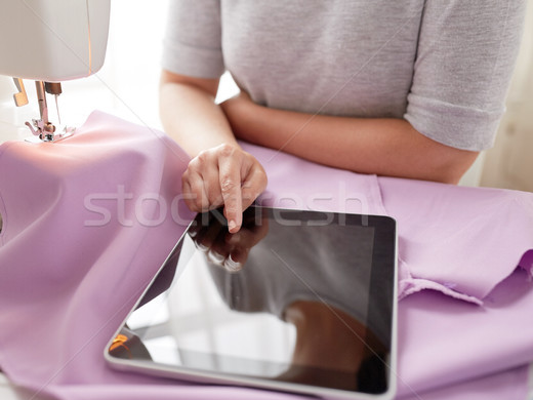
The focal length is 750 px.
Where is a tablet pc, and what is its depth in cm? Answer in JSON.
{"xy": [273, 307], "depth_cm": 65.3}
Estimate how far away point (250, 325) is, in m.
0.637
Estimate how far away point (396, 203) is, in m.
0.858
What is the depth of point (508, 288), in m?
0.695
